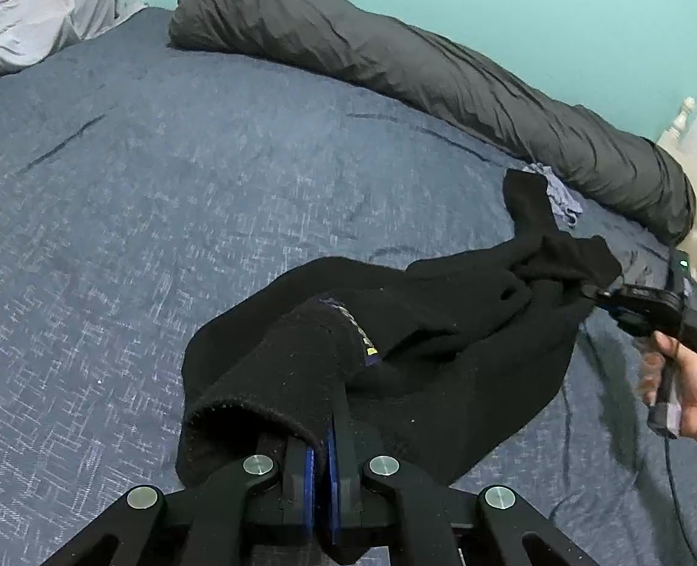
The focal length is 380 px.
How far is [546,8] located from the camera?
2.756 feet

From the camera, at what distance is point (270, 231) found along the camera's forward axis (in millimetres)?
371

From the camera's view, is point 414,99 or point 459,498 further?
point 414,99

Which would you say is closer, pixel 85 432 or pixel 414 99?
pixel 85 432

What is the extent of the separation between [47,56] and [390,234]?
812 millimetres

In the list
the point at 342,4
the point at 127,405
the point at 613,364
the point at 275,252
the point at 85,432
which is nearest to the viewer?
the point at 85,432

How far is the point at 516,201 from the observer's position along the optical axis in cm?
64.8

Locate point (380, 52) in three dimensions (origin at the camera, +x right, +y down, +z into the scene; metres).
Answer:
(0.085, -0.539, 0.756)

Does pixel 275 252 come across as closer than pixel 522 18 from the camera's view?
Yes

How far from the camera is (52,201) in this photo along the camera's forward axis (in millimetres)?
283

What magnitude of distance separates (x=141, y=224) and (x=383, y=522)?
33.6 cm

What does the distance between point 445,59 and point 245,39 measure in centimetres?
49.6

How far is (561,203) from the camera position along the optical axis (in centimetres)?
78.4

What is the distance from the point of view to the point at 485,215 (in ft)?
1.938

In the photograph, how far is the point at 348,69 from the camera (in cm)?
76.5

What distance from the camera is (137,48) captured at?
635mm

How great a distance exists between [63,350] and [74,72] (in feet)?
2.054

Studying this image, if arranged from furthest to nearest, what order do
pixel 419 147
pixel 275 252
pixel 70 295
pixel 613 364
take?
1. pixel 419 147
2. pixel 613 364
3. pixel 275 252
4. pixel 70 295

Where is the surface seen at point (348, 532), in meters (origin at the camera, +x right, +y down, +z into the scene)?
(0.001, 0.049, 0.062)

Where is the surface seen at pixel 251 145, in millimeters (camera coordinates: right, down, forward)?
(-130, -190, 481)

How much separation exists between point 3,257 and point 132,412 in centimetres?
19.2

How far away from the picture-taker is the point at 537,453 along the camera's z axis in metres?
0.309

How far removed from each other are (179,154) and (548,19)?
3.965 feet
